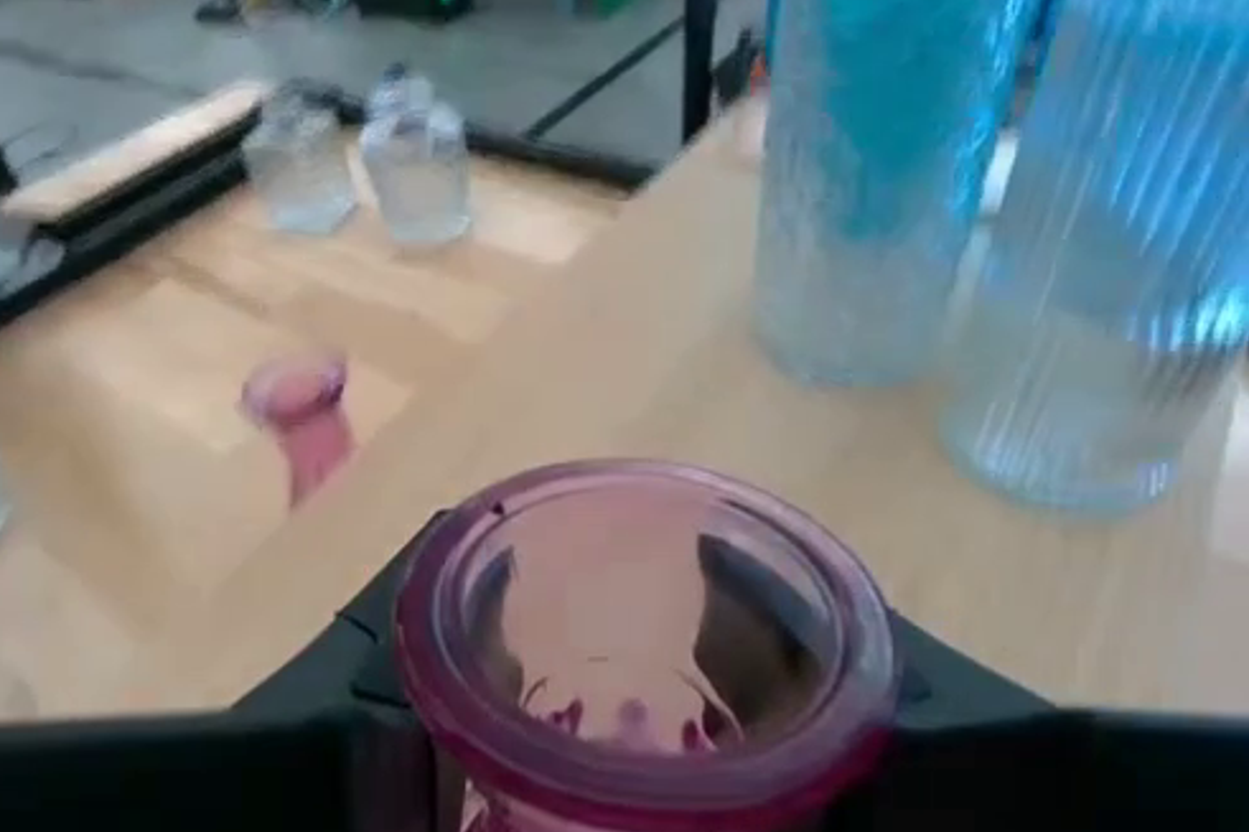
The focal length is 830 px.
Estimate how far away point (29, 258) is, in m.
0.588
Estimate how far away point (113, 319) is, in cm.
57.0
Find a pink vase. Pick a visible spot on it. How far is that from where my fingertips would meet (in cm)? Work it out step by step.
Where the fingertips would meet: at (603, 548), depth ≈ 10.9 cm
Pink vase: at (647, 644), depth ≈ 9.0 cm
Ahead = object depth - fingertip depth = 9.0 - 10.9 = -1.9 cm
Right of the fingertips ≈ 0.3 cm
Down from the fingertips ≈ 0.7 cm
Total distance = √(ahead² + right² + down²) = √((-1.9)² + 0.3² + 0.7²) = 2.0 cm
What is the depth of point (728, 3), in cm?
312.5
